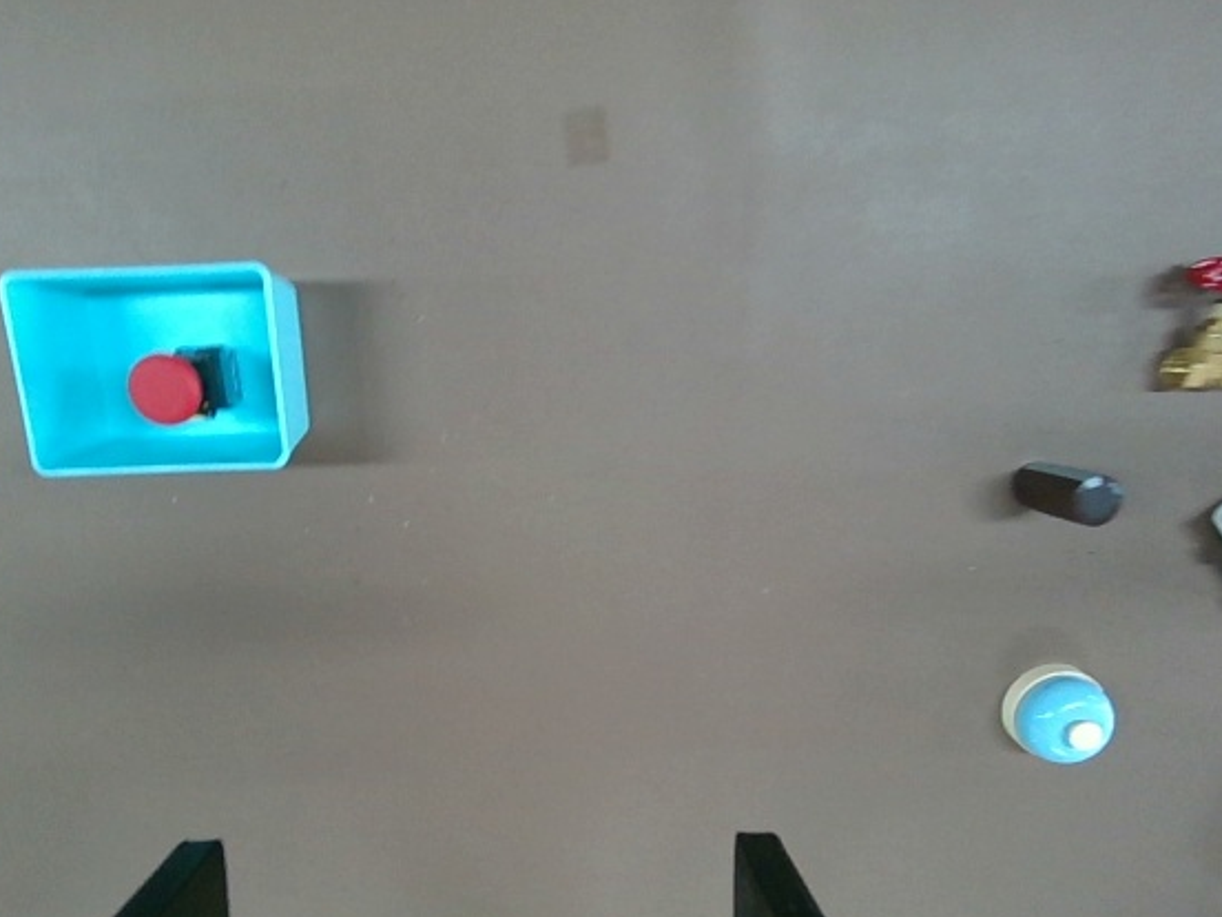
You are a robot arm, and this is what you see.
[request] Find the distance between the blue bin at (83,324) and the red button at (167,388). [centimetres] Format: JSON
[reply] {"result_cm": 10.0}
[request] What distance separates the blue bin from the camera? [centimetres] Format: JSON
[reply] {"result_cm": 50.0}
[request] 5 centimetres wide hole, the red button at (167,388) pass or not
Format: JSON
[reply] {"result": true}
